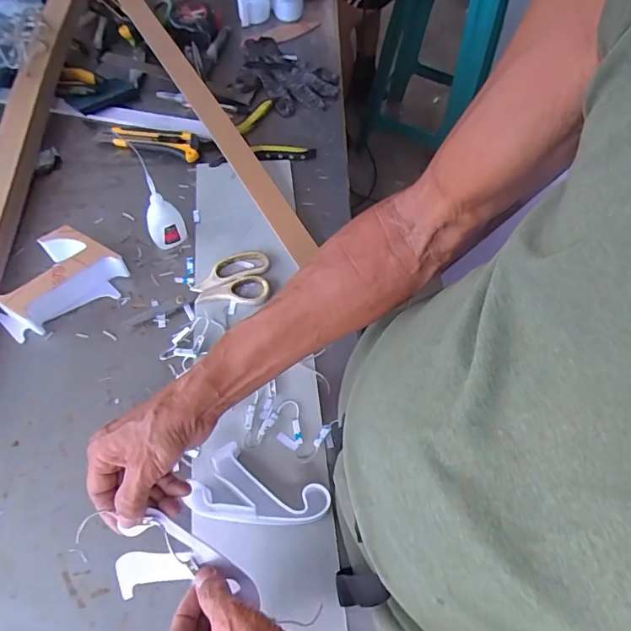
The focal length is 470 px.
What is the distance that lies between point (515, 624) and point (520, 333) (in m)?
0.157

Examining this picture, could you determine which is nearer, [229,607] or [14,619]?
[229,607]

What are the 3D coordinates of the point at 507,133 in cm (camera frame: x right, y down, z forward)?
(11.4, -10.8, 27.8)

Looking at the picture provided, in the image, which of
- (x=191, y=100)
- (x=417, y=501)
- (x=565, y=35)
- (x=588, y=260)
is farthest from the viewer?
(x=191, y=100)

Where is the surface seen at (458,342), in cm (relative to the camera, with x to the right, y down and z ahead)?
(9.0, 1.7, 29.3)

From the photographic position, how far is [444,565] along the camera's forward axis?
27.2 centimetres

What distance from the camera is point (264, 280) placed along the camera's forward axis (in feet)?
1.914

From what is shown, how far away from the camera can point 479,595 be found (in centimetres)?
26.0

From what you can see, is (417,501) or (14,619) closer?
(417,501)

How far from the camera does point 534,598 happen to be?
0.746 ft

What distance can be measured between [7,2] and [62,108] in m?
0.309

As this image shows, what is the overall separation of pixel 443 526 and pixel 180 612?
228 mm

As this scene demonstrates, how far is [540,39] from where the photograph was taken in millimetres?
248

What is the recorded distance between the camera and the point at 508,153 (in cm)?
28.6

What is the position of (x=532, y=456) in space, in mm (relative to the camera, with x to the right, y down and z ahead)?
(115, 75, 249)

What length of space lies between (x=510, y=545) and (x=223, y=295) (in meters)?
0.421

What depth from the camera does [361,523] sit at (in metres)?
0.327

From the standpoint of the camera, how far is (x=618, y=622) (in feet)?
0.678

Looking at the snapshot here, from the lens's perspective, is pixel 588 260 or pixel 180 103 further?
pixel 180 103

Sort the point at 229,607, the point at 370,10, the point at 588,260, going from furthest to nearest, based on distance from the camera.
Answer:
the point at 370,10 → the point at 229,607 → the point at 588,260

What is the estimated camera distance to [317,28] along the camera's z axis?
892mm

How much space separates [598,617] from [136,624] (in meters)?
0.384

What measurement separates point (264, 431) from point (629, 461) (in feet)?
1.176
